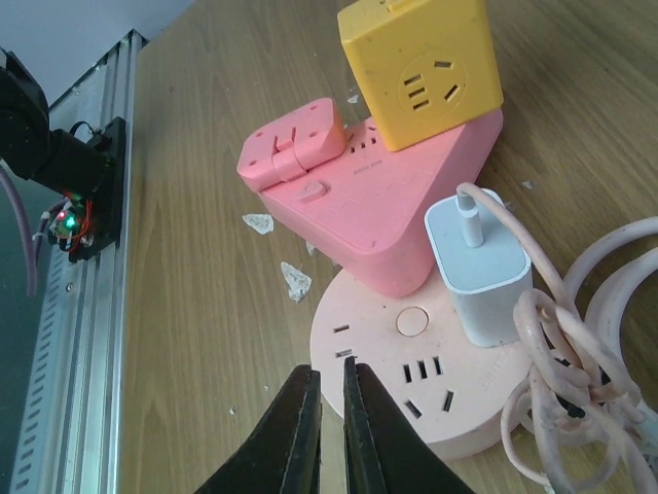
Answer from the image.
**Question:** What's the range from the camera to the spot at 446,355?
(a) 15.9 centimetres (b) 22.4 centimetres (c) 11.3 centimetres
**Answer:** (a) 15.9 centimetres

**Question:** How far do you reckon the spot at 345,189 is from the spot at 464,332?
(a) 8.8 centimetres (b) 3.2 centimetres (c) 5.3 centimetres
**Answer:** (a) 8.8 centimetres

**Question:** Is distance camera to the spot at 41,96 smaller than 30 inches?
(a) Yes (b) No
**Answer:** (a) Yes

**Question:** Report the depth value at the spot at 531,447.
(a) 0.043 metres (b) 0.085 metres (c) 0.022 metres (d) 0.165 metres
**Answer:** (d) 0.165 metres

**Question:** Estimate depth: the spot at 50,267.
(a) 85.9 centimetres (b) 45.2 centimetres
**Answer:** (b) 45.2 centimetres

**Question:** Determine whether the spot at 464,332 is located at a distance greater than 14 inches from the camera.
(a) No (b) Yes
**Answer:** (a) No

